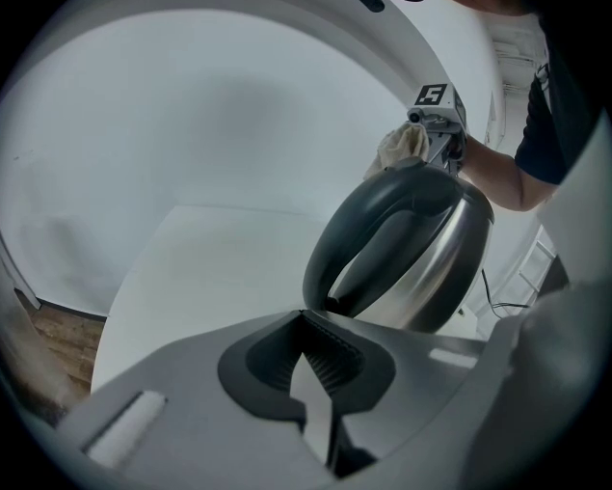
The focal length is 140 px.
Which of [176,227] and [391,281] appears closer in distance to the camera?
[391,281]

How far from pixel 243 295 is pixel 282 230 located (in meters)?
0.220

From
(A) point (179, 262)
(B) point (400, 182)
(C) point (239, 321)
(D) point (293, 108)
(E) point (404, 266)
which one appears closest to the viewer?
(B) point (400, 182)

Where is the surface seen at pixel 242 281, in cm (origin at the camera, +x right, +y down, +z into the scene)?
(-9.6, 5.5, 20.6)

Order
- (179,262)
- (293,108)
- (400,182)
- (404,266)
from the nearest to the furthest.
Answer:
(400,182) < (404,266) < (179,262) < (293,108)

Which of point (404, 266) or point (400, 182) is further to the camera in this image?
point (404, 266)

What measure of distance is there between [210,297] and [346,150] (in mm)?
528

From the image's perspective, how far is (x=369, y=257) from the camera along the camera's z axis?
0.140 metres

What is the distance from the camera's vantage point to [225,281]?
0.195 meters

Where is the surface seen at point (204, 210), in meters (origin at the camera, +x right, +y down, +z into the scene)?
(-0.275, -0.093, 0.343)

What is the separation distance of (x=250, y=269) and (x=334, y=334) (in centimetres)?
19.1

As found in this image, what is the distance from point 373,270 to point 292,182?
0.379 meters

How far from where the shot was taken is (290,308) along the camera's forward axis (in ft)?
0.640

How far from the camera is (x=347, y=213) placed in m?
0.094

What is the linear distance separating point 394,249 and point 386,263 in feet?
0.050

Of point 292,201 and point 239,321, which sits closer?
point 239,321

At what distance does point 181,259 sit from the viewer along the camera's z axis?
193mm

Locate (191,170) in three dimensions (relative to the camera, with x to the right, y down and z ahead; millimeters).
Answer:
(-292, -190, 288)

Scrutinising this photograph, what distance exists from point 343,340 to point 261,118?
17.51 inches

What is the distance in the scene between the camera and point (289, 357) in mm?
89

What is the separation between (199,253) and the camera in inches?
8.63

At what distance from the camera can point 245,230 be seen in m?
0.323

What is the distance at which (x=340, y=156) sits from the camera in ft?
1.408
